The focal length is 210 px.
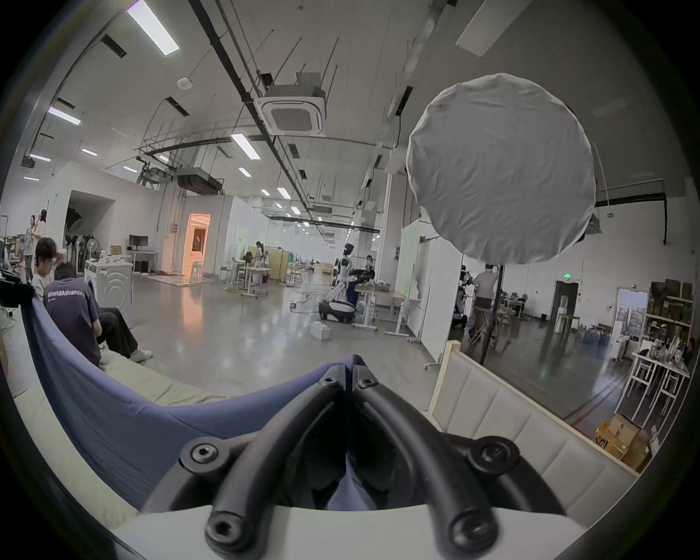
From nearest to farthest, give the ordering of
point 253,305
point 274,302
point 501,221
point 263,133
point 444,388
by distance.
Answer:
point 501,221
point 444,388
point 263,133
point 253,305
point 274,302

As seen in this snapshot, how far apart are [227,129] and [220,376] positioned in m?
5.48

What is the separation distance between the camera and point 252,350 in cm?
227.3

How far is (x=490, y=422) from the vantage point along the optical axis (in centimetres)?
47.5

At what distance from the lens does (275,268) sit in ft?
20.69

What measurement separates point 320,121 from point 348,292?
3258mm

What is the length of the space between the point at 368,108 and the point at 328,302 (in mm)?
4398

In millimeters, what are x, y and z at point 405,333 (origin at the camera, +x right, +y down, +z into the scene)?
(1028, 990, 3680)

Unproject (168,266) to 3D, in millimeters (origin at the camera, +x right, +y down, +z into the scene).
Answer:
(-6089, -473, 5169)

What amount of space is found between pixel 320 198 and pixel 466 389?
7.53 metres

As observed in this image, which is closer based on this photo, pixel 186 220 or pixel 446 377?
pixel 446 377

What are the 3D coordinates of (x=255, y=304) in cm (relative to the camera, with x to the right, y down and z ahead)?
(-210.1, 53.7, 428.9)

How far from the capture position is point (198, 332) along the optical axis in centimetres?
235.9

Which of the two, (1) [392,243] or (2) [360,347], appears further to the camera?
(1) [392,243]

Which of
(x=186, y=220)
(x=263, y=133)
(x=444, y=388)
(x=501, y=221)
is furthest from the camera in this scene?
(x=186, y=220)

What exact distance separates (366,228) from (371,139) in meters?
2.73

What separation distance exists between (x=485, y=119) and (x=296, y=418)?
0.90 meters

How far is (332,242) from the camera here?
257.96 inches

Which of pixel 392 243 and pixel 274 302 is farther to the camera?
pixel 392 243

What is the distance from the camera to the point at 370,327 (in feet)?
12.34

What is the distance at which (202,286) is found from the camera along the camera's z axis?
483.2 centimetres

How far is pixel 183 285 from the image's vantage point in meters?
4.50

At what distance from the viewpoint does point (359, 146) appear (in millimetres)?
5218
